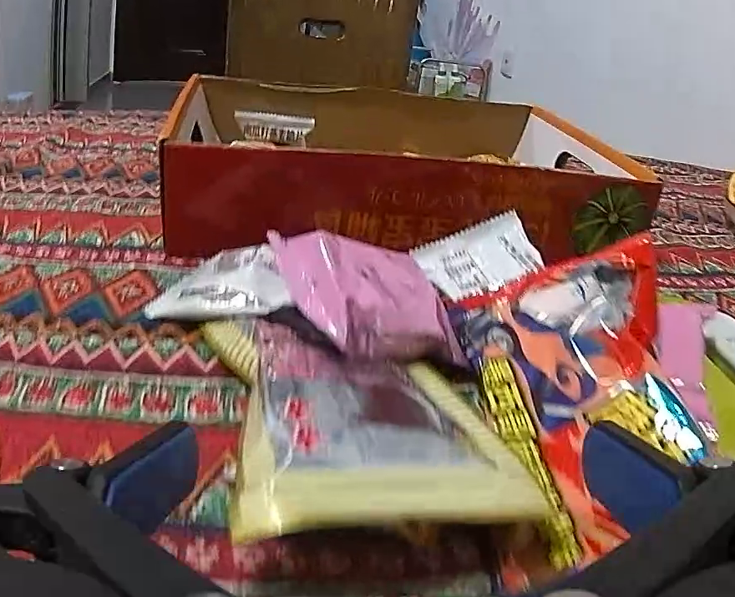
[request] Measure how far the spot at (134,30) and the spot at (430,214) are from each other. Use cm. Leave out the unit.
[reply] 464.3
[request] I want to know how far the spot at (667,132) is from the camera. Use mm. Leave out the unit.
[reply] 1123
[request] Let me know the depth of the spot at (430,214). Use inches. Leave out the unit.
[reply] 14.4
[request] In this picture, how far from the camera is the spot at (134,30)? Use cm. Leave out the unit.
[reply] 417.2
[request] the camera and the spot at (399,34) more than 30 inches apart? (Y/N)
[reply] Y
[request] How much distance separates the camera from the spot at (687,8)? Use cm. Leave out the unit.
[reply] 101.8
